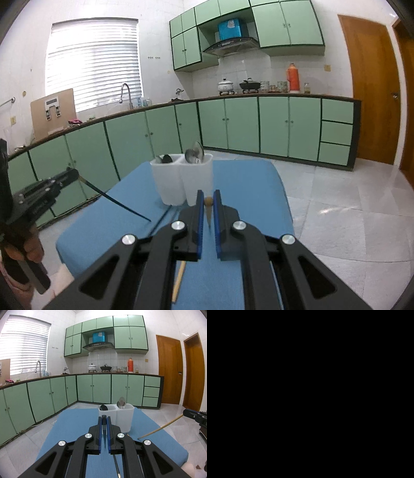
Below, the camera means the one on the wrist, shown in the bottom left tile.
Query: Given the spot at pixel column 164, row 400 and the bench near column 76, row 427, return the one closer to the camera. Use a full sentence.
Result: Of the spot at pixel column 164, row 400 and the bench near column 76, row 427, the lower depth value goes to the bench near column 76, row 427.
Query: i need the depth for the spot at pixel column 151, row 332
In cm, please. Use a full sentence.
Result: The spot at pixel column 151, row 332 sits 173.6 cm from the camera.
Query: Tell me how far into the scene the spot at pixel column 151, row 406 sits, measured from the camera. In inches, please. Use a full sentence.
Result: The spot at pixel column 151, row 406 lies at roughly 69.0 in from the camera.
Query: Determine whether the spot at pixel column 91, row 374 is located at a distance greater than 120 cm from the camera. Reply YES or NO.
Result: YES
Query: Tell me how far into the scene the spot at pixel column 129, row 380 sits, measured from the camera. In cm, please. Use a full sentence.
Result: Looking through the camera, the spot at pixel column 129, row 380 is about 178.5 cm away.
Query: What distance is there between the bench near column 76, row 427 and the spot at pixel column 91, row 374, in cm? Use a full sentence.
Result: The actual distance between the bench near column 76, row 427 and the spot at pixel column 91, row 374 is close to 177.3 cm.
